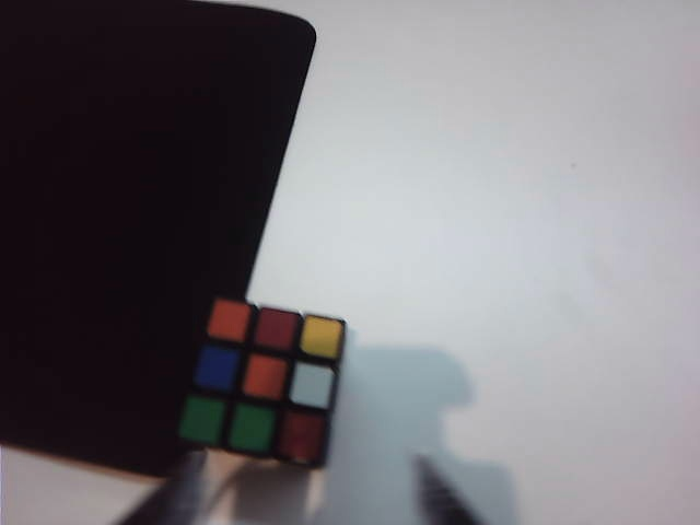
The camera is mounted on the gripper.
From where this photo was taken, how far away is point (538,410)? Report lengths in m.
Close to 0.253 m.
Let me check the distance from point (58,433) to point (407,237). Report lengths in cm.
It comes to 20.4 cm.
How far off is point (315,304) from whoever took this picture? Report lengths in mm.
Maybe 270 mm.
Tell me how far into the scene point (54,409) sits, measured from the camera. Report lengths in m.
Close to 0.245 m.
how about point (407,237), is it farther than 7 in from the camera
yes
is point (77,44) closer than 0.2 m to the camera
no
